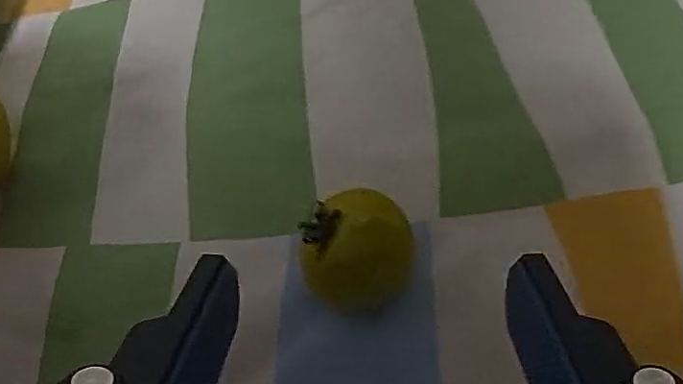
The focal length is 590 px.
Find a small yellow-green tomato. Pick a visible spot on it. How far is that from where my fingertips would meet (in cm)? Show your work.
Where the fingertips would meet: pixel (378, 269), depth ≈ 12.9 cm
Small yellow-green tomato: pixel (358, 246), depth ≈ 12.9 cm
Forward = object depth - fingertip depth = 12.9 - 12.9 = 0.0 cm
Right of the fingertips ≈ -0.5 cm
Down from the fingertips ≈ -0.5 cm
Straight-line distance = √(forward² + right² + down²) = √(0.0² + (-0.5)² + (-0.5)²) = 0.7 cm
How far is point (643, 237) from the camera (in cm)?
14.9
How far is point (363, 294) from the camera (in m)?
0.13
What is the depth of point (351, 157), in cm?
17.3
